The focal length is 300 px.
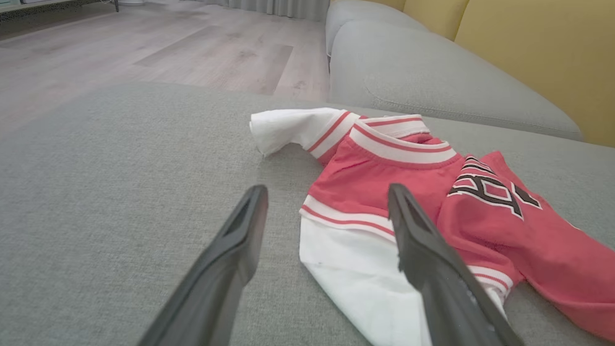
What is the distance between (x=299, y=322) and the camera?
17.8cm

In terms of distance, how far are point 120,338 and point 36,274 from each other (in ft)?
0.242

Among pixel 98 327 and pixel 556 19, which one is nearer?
pixel 98 327

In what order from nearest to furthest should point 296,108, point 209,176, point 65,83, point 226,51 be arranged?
point 209,176 → point 296,108 → point 65,83 → point 226,51

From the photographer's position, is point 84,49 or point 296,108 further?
point 84,49

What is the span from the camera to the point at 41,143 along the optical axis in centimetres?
30.0

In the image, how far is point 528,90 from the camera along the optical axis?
2.539ft

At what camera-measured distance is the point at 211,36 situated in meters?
2.188

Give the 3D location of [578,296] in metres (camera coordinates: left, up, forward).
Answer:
(-0.181, -0.083, 0.185)

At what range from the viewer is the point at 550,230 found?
209 millimetres

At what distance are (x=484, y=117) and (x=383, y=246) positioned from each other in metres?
0.551

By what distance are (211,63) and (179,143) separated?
1558 millimetres

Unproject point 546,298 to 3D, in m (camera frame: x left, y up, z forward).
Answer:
(-0.170, -0.089, 0.201)

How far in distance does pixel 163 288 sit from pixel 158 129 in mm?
198

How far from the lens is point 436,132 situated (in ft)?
1.302

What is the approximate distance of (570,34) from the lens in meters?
0.767

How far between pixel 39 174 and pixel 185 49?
1825 millimetres

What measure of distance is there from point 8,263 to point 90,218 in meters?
0.050

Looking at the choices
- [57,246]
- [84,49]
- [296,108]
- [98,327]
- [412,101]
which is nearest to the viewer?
[98,327]

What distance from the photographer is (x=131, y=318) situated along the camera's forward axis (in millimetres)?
172

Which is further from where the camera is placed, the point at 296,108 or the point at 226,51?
the point at 226,51

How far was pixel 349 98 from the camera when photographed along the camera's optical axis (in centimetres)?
73.8

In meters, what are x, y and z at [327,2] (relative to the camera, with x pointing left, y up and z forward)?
(-0.227, 1.923, 3.334)
